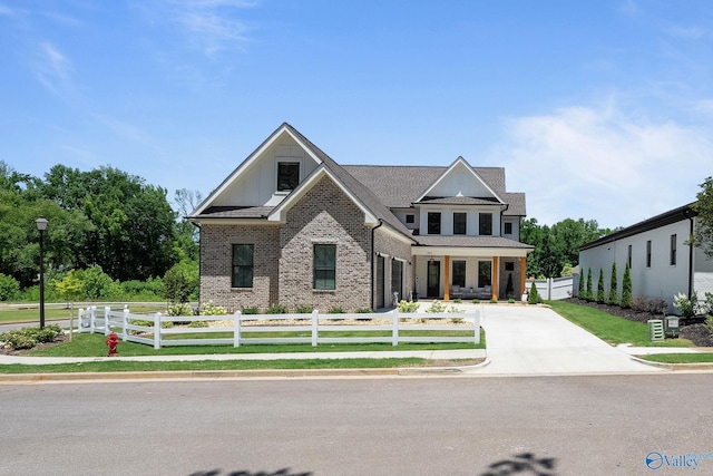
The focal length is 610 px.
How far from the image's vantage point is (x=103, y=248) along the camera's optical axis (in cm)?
7844

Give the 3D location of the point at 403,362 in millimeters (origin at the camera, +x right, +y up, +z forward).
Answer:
(1121, -2955, 14484)

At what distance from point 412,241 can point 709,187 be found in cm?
1737

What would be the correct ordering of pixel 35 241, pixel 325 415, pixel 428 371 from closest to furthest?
pixel 325 415 < pixel 428 371 < pixel 35 241

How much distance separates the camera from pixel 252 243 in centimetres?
2658

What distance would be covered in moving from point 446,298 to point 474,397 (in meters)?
25.8

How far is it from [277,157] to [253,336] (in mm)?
9646

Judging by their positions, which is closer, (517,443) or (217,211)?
(517,443)

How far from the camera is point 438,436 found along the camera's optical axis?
318 inches

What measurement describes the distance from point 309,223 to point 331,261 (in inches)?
70.7

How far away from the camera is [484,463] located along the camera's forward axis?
684 cm

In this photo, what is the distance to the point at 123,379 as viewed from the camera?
13922mm

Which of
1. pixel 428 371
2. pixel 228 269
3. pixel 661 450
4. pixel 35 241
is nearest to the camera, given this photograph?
pixel 661 450

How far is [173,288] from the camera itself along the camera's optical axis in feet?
90.5

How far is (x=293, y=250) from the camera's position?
985 inches

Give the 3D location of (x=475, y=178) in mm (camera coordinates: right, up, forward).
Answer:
(7445, 3705, 38375)

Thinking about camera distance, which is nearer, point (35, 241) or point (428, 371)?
point (428, 371)

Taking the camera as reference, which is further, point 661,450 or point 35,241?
point 35,241

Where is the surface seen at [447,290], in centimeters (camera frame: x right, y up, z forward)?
(544, -314, 3666)

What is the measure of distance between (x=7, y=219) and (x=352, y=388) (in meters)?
64.1

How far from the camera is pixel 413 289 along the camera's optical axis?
3866cm

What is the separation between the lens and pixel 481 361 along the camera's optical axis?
14711 millimetres

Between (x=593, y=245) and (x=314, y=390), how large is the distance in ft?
123
